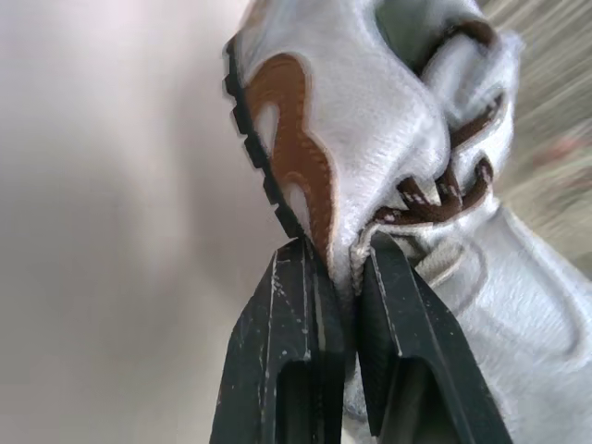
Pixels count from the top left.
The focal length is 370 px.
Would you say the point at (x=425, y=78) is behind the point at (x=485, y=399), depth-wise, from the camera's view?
yes
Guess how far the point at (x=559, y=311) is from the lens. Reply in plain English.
3.5 inches from the camera.
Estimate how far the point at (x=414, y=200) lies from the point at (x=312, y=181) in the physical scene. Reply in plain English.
Roughly 0.9 inches in a straight line.
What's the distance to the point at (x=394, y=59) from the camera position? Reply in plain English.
It's 3.0 inches away.
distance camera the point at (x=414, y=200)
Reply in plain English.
About 3.2 inches.
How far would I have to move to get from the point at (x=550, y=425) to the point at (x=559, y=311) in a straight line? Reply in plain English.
Looks like 1.0 inches.
